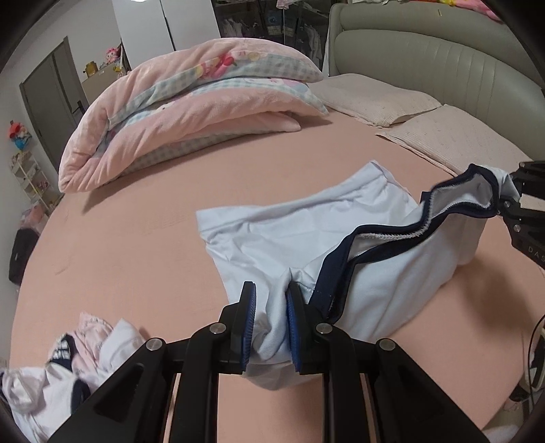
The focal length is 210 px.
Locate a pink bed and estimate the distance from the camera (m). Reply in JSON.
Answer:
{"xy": [142, 239], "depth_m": 0.374}

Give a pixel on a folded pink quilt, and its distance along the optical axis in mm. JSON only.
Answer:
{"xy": [191, 112], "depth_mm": 446}

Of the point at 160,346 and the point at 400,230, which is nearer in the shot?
the point at 160,346

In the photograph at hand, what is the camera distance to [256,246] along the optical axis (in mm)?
280

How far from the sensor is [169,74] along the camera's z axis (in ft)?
1.328

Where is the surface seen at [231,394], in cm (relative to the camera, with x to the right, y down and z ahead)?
(-4.2, 17.9, 18.0)

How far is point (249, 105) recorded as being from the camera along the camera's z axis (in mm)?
465

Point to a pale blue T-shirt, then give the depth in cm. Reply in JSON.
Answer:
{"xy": [292, 231], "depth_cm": 30.4}

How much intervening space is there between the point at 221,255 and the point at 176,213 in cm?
19.5

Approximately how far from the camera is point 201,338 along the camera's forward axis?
67mm

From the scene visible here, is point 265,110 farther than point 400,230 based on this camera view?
Yes

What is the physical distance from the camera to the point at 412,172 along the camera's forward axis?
367mm

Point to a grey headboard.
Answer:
[425,58]

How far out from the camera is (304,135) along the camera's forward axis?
1.762 feet

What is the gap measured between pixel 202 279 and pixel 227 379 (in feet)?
0.482

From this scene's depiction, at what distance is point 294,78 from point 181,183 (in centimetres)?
46.0

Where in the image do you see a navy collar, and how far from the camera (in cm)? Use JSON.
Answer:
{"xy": [344, 269], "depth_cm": 10.0}

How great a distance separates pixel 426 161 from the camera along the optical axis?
39.0 cm

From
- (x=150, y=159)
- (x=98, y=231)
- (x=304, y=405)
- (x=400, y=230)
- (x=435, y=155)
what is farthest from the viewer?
(x=150, y=159)

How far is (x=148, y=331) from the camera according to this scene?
0.797 ft

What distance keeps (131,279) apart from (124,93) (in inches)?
20.67

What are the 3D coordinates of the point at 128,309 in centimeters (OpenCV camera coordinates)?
(-23.1, 12.6, 27.1)
